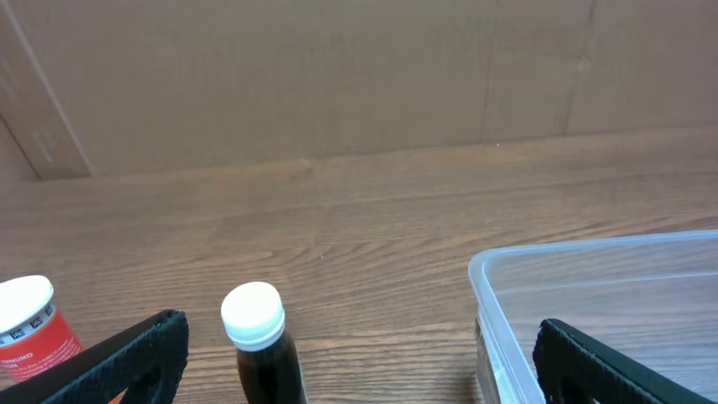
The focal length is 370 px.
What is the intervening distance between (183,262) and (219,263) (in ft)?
0.138

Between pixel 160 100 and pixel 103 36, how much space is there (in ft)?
0.347

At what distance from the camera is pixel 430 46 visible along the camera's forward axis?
53.8 cm

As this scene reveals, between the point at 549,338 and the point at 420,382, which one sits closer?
the point at 549,338

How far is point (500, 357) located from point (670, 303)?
16.6 centimetres

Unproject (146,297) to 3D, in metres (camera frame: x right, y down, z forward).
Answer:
(-0.206, 0.091, 0.347)

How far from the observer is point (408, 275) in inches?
13.81

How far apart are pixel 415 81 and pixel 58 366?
56.0 cm

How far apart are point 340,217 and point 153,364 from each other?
1.212 ft

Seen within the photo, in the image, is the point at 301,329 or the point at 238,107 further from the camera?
the point at 238,107

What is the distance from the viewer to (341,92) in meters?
0.564

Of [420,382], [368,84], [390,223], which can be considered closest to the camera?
[420,382]

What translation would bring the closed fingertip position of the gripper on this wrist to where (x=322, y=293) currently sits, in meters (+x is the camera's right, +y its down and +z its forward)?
(-0.035, 0.050, 0.242)

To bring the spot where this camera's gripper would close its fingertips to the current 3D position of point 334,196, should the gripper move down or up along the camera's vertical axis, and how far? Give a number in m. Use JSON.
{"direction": "up", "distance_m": 0.042}

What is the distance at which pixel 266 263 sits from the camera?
1.248 feet

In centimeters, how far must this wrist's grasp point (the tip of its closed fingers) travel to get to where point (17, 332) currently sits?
15.8

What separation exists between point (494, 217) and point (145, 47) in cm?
52.9

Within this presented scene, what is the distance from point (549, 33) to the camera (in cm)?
53.7

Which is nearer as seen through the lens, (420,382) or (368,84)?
(420,382)

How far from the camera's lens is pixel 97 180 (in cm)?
59.6

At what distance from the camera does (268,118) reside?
0.577 metres

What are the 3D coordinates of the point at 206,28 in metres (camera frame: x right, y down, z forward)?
(-0.216, -0.245, 0.507)

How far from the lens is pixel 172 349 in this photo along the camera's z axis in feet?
0.290

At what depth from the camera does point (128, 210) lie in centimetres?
50.1

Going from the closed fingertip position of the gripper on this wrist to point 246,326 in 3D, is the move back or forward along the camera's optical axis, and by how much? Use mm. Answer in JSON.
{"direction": "forward", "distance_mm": 74}

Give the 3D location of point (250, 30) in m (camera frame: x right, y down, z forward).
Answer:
(-0.156, -0.244, 0.512)

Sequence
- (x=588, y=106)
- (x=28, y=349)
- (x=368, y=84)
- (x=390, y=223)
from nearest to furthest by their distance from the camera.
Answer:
(x=28, y=349), (x=390, y=223), (x=368, y=84), (x=588, y=106)
